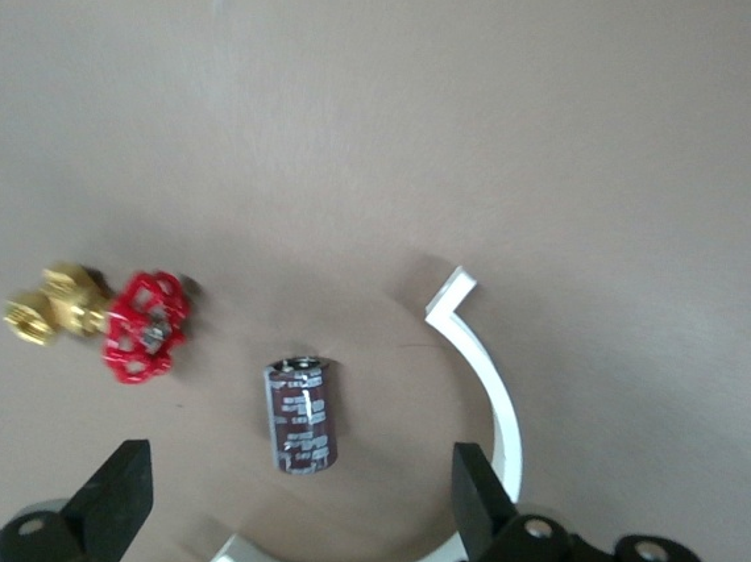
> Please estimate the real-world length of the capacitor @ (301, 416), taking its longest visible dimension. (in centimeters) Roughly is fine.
5 centimeters
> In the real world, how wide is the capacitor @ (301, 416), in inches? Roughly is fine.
1 inch
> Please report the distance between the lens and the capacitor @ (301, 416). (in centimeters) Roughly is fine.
22 centimeters
